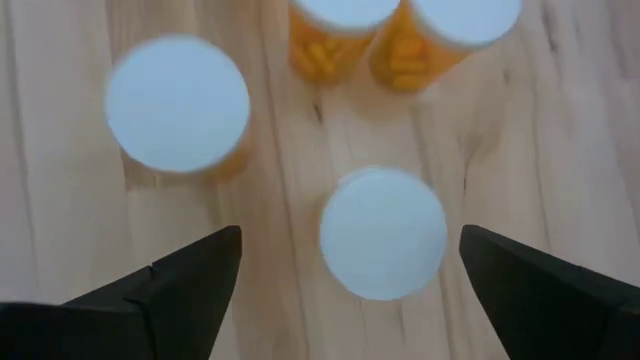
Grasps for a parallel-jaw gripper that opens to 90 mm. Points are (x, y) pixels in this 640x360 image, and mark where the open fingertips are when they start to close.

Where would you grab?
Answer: [[340, 306], [380, 153]]

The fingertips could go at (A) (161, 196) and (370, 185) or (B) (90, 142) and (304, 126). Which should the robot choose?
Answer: B

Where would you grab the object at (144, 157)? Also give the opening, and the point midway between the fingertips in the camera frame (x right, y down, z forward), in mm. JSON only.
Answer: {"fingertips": [[136, 182], [261, 74]], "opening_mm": 67, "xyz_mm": [-49, -22, 132]}

